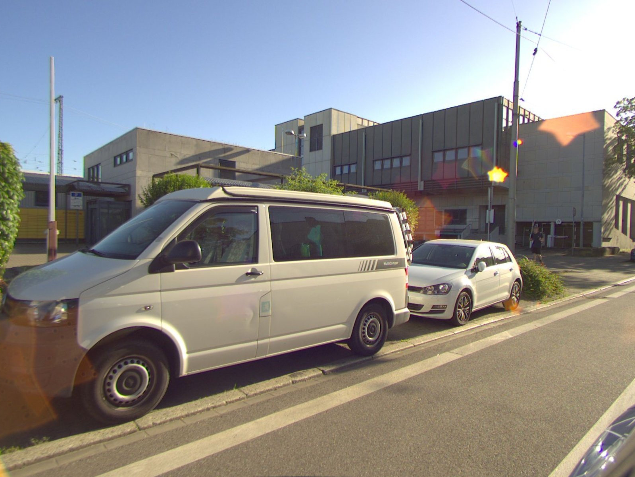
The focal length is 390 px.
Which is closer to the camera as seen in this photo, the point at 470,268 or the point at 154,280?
the point at 154,280

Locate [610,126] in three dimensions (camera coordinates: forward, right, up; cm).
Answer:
(3432, 2465, 910)

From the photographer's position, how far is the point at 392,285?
5.36m

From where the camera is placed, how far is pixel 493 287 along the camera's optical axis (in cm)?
789

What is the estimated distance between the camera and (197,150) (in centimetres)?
2441

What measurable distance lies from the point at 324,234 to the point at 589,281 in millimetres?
13283

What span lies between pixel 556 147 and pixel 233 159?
29.2m

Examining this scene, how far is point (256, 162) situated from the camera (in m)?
27.5

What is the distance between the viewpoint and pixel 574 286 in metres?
12.6

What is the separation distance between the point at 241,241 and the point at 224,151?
2264 centimetres

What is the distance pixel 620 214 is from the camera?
129ft

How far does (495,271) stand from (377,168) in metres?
39.5

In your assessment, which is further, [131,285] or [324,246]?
[324,246]

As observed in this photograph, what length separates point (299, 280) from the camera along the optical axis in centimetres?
429

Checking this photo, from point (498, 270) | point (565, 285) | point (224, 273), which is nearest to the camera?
point (224, 273)

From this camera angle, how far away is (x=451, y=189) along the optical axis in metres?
43.9

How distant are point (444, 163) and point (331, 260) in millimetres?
38568

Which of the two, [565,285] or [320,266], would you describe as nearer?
[320,266]

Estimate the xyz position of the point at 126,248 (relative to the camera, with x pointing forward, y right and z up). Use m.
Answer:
(3.38, -1.67, -0.08)

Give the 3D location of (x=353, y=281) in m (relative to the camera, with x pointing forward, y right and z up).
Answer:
(4.82, 0.42, -0.50)

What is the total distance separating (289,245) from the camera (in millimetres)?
4204

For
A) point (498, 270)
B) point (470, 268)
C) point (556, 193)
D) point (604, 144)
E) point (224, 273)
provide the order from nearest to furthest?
point (224, 273) → point (470, 268) → point (498, 270) → point (604, 144) → point (556, 193)

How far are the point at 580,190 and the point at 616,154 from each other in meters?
4.57
